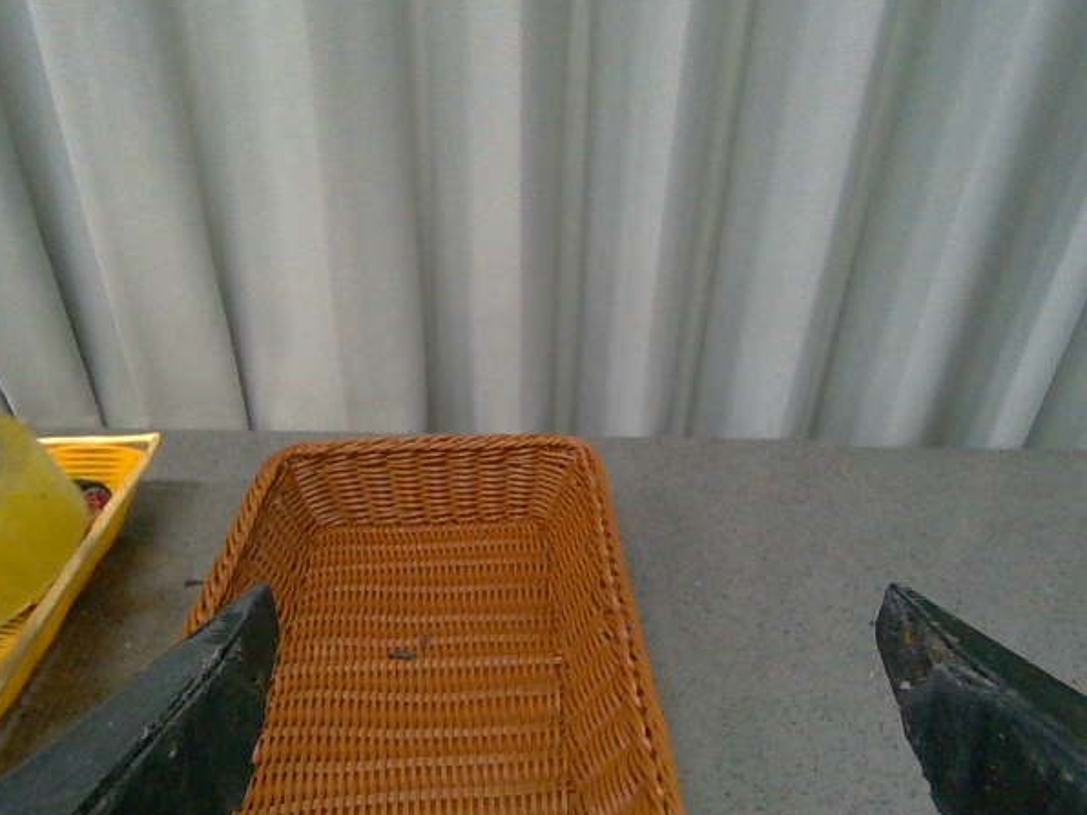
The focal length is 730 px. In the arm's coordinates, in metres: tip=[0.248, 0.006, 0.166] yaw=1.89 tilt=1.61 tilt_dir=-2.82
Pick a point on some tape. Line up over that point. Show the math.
Tape: pixel (2, 513)
Where the gripper would land: below the image
Error right in the image ≈ -0.258 m
Error up in the image ≈ 0.217 m
Image right, in the arm's axes = (cos(yaw), sin(yaw)) = (cos(1.89), sin(1.89)) = (-0.314, 0.949)
Image up, in the arm's axes = (-sin(yaw), cos(yaw)) = (-0.949, -0.314)
Move = error right · image right + error up · image up = -0.258 · (-0.314, 0.949) + 0.217 · (-0.949, -0.314) = (-0.125, -0.313) m
Target = tip + move = (0.248, 0.006) + (-0.125, -0.313) = (0.123, -0.307) m
Distance to move = √((-0.125)² + (-0.313)²) = 0.337 m
Lined up before moving (within 0.02 m)? 0.337 ≥ 0.02, so no
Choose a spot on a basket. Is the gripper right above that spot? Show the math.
Basket: pixel (464, 713)
Where the gripper would land: below the image
Error right in the image ≈ -0.038 m
Error up in the image ≈ 0.208 m
Image right, in the arm's axes = (cos(yaw), sin(yaw)) = (cos(1.89), sin(1.89)) = (-0.314, 0.949)
Image up, in the arm's axes = (-sin(yaw), cos(yaw)) = (-0.949, -0.314)
Move = error right · image right + error up · image up = -0.038 · (-0.314, 0.949) + 0.208 · (-0.949, -0.314) = (-0.185, -0.101) m
Target = tip + move = (0.248, 0.006) + (-0.185, -0.101) = (0.063, -0.095) m
Distance to move = √((-0.185)² + (-0.101)²) = 0.211 m
Lined up (within 0.02 m)? 0.211 ≥ 0.02, so no
